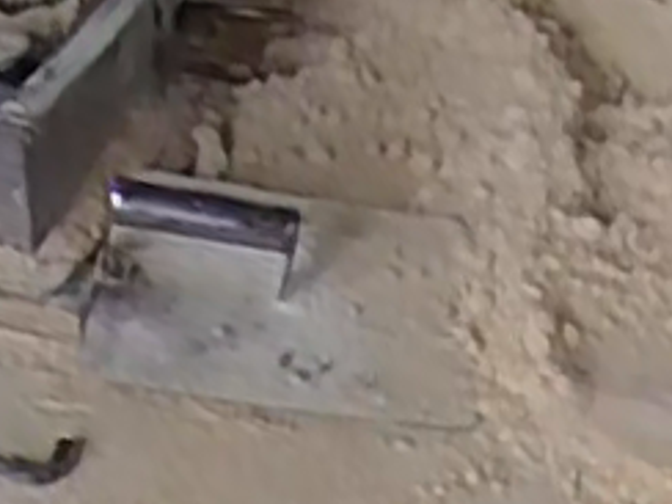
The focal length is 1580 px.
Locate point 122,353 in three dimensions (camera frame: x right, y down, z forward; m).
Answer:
(-0.108, 0.051, 0.801)

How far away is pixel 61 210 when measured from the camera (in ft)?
2.770

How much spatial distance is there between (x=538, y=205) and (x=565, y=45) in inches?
6.34

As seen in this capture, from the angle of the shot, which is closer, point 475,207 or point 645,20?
point 475,207

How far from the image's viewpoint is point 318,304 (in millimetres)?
843

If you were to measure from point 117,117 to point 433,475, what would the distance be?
0.286 metres

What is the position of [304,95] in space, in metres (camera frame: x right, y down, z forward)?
(-0.019, -0.095, 0.958)

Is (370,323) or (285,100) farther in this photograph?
(285,100)

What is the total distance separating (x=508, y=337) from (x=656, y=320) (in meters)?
0.089

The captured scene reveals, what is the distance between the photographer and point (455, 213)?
35.71 inches

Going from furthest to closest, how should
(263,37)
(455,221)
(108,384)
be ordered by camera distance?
(263,37) > (455,221) > (108,384)

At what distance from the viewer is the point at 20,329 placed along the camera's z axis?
82.2 centimetres

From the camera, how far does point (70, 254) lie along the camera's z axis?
0.832 m

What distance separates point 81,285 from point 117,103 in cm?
13.6

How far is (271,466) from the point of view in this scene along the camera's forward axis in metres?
0.774

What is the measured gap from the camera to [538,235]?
87.5 cm

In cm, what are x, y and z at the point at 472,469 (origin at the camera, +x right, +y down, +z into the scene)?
(6.7, 10.7, 78.3)

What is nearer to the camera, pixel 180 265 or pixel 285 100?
pixel 180 265

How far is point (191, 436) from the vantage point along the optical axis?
786 mm

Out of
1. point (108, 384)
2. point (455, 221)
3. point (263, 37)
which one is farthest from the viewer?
point (263, 37)

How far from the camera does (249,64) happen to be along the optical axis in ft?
3.303

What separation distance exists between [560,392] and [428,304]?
0.092 m

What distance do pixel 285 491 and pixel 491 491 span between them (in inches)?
4.01
